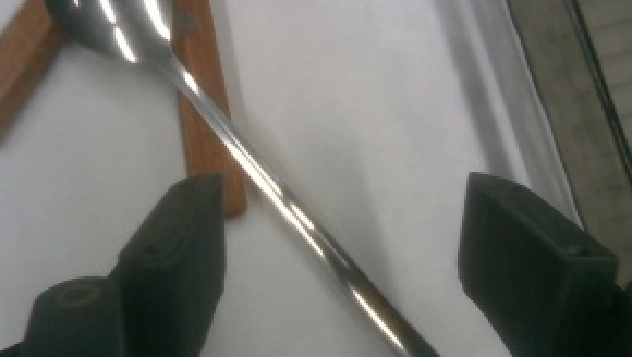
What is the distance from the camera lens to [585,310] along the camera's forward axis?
7.0 cm

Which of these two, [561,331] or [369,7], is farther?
[369,7]

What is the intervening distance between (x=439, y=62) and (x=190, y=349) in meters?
0.126

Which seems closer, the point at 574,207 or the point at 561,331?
the point at 561,331

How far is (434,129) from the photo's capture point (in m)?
0.158

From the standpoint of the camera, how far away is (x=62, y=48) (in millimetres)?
155

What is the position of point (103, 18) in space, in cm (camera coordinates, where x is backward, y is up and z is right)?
(-14.1, 4.9, -6.5)

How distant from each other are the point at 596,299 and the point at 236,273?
0.105 m

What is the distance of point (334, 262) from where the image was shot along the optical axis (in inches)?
5.90

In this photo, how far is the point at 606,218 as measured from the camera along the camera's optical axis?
14.1 cm

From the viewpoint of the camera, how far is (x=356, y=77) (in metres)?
0.159

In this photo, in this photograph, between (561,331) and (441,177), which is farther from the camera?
(441,177)

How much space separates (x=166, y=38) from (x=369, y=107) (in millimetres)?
68

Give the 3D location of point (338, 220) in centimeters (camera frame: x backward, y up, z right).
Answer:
(-15.4, -1.4, 0.7)

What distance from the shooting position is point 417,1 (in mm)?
163

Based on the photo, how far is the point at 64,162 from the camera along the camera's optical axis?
151 mm
